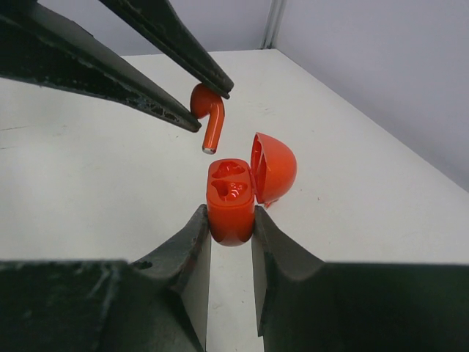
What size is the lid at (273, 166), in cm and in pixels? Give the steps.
Real span ≈ 2.7 cm
Opposite edges: (273, 138), (273, 200)
Span in pixels = 200 − 138 = 62 px
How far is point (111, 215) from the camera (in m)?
0.330
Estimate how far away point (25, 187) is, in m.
0.333
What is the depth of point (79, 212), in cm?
32.5
